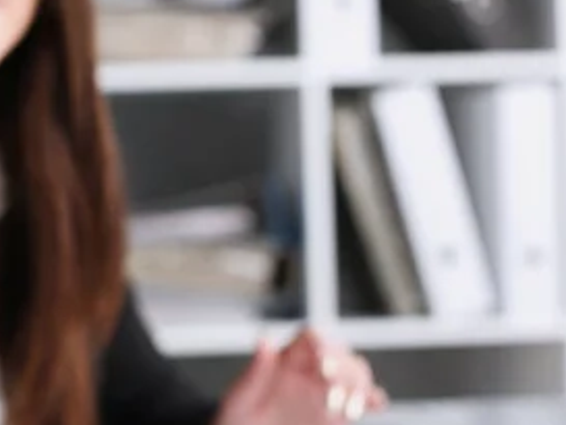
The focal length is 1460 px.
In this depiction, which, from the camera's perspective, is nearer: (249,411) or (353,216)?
(249,411)

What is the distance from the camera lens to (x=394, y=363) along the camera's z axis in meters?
2.15

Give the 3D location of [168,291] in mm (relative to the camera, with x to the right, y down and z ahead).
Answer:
(-143, 99, 1823)

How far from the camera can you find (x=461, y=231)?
5.88ft

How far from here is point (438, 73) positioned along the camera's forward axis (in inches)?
71.0

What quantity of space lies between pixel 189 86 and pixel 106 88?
10cm

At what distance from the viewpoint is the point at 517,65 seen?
1818 mm

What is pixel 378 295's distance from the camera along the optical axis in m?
1.88

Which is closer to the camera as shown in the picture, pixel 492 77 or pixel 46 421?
pixel 46 421

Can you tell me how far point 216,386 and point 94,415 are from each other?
676 millimetres

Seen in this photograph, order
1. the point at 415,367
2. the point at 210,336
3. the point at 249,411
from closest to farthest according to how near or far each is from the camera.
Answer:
the point at 249,411 < the point at 210,336 < the point at 415,367

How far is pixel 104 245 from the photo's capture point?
147cm

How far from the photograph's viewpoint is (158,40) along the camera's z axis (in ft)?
5.80

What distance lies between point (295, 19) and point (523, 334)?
495 mm

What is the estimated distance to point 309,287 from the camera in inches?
69.7

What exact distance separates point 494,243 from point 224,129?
1.50 feet

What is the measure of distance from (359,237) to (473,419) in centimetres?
40

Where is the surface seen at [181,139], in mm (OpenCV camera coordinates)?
(-144, -103, 2070)

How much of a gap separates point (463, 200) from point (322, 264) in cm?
19

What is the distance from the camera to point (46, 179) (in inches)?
56.5

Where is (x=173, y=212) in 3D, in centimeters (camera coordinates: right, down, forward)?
(-14, 0, 188)

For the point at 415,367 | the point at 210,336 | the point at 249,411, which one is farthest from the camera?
the point at 415,367

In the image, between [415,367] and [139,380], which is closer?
[139,380]
